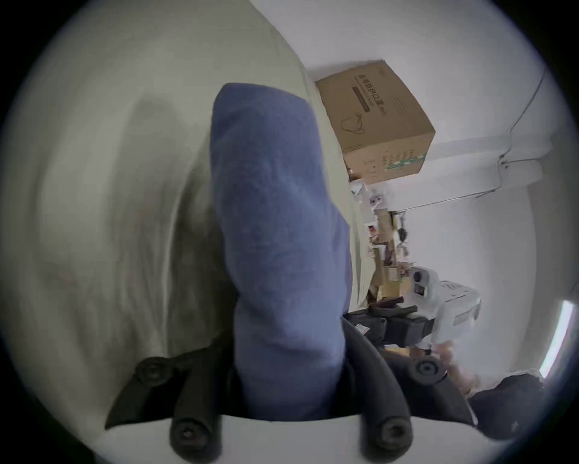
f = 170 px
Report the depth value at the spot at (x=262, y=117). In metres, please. 0.052 metres.
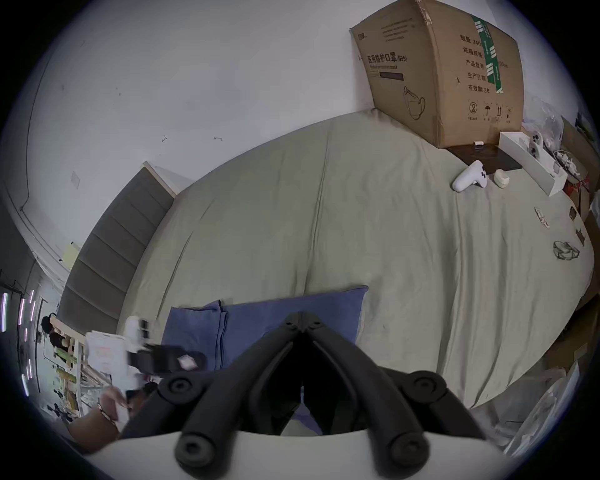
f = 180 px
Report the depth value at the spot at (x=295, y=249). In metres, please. 0.366 metres.
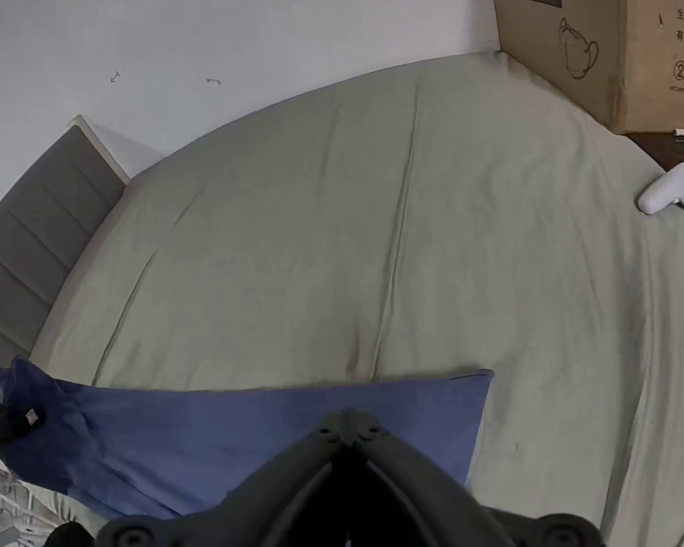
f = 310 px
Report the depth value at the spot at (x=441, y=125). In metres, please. 0.517 metres.
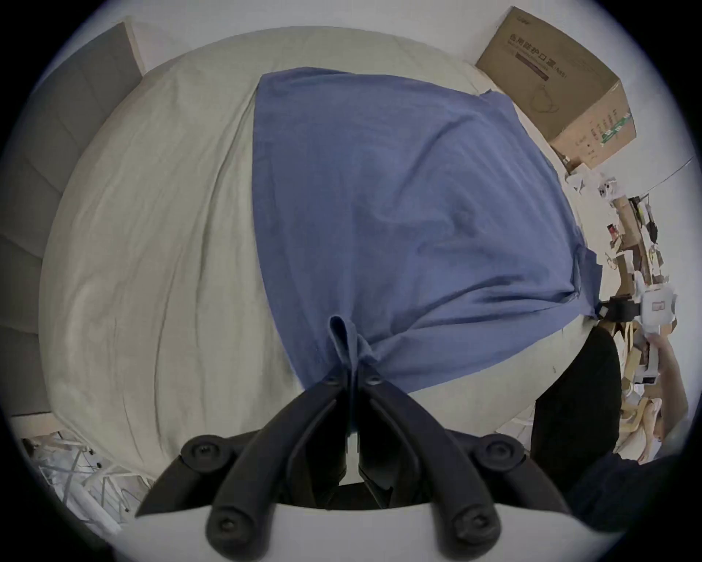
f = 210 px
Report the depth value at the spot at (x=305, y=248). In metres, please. 0.160 metres.
